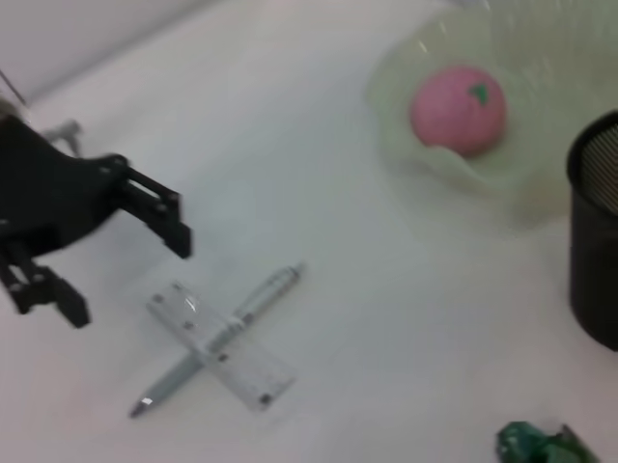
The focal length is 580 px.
The range from the camera to the spot at (x=521, y=359) is 32.6 centimetres.
The range from the camera to the spot at (x=239, y=104) is 60.7 centimetres.
The range from the camera to the spot at (x=182, y=273) is 45.6 centimetres.
The range from the camera to the spot at (x=421, y=352) is 34.7 centimetres.
The range from the camera to the spot at (x=20, y=60) is 74.2 centimetres.
